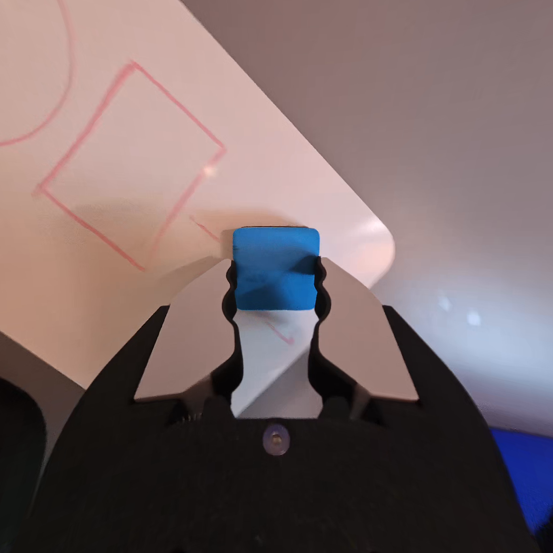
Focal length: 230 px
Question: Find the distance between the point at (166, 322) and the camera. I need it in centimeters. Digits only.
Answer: 8

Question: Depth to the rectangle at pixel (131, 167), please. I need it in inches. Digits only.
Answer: 6

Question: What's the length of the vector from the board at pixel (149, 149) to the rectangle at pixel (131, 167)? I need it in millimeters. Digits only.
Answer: 16

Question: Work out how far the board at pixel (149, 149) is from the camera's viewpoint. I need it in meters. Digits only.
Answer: 0.14

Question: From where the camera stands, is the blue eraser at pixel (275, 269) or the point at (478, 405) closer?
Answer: blue eraser at pixel (275, 269)

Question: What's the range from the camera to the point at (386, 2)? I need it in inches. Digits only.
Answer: 5

